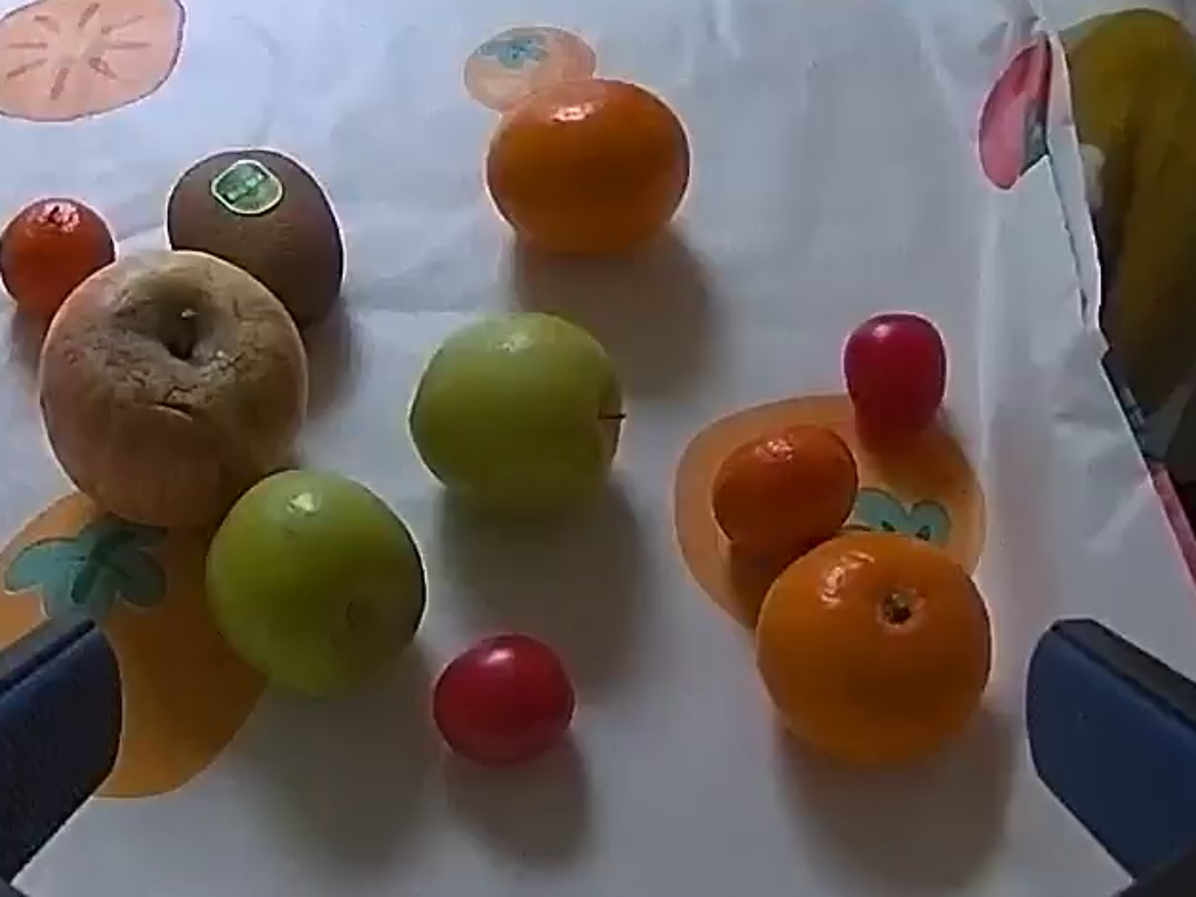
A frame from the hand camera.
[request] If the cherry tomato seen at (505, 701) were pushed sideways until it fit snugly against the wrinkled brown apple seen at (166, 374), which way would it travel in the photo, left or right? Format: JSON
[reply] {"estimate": "left"}
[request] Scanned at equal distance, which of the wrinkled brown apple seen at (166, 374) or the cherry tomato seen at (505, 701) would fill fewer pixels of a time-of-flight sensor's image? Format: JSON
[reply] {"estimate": "the cherry tomato"}
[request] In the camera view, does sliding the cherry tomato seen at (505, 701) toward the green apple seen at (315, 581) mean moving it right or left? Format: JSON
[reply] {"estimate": "left"}
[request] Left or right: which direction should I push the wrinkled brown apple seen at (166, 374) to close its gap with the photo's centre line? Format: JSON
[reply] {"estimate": "right"}
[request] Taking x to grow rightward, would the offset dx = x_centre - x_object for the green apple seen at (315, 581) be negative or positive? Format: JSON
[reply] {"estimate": "positive"}
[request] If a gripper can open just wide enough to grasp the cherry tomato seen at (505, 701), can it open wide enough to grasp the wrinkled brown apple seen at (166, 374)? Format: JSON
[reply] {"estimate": "no"}
